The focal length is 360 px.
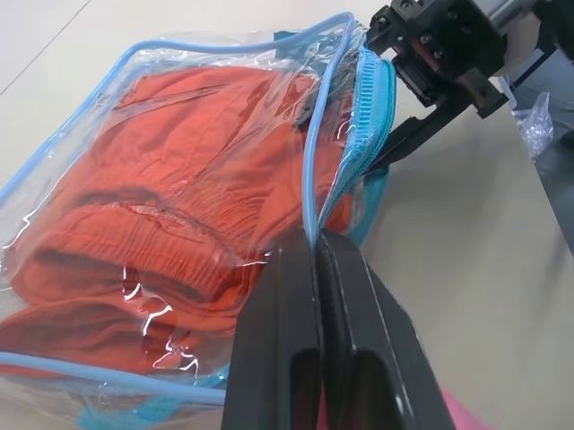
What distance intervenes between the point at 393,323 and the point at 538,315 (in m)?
0.16

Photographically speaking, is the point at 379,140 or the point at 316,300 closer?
the point at 316,300

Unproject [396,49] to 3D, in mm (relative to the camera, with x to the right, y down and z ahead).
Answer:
(58, -88, 186)

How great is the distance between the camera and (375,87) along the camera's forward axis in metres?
0.12

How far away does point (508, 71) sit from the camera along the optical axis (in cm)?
18.7

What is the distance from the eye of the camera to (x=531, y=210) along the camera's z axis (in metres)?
0.21

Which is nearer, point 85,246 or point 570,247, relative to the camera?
point 85,246

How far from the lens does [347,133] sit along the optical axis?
11.0cm

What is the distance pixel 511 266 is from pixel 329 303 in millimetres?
171

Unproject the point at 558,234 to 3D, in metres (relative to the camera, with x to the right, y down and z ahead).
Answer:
(0.160, 0.011, 0.205)

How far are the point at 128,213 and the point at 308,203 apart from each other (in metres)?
0.08

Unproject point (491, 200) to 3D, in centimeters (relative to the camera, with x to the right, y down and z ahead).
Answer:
(12.8, -1.0, 21.9)

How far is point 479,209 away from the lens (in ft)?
0.70

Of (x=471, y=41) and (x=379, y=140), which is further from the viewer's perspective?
(x=471, y=41)

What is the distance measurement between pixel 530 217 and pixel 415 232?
2.94 inches

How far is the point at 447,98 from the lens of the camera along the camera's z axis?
188 millimetres

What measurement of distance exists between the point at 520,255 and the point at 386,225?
76mm

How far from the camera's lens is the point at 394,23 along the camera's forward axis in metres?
0.17

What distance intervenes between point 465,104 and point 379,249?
90 millimetres

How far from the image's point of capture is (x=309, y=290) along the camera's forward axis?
2.62 inches

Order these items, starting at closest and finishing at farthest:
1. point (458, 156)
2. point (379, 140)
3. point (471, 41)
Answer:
point (379, 140), point (471, 41), point (458, 156)

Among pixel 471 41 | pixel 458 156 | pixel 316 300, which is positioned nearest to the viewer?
pixel 316 300

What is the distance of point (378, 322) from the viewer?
62 mm
